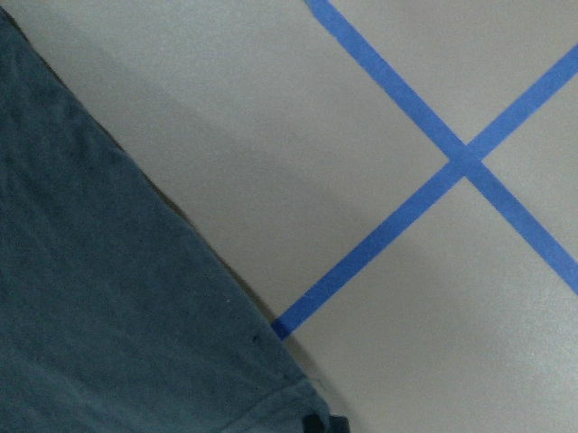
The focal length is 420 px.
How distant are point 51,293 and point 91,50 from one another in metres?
0.125

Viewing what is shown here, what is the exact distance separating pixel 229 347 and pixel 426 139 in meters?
0.136

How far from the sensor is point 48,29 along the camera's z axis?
0.704 ft

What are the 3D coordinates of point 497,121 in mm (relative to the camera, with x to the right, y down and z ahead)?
(97, -44, 196)

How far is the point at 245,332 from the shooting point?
0.646 ft

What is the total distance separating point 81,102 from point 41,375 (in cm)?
14.0

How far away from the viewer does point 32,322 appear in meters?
0.212

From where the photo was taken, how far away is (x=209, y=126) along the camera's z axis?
20.8cm

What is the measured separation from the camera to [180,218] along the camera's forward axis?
208mm

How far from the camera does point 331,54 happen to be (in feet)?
0.665

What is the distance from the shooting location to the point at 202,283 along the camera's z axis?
0.203 m

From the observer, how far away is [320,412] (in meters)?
0.176

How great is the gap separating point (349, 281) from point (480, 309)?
63 millimetres

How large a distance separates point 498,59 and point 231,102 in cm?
12.9

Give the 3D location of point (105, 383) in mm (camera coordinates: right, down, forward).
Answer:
(-91, 84, 206)

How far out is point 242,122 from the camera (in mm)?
207

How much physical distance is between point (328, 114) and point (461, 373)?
0.141 meters

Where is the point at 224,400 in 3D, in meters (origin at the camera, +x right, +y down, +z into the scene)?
(-0.031, 0.087, 0.196)
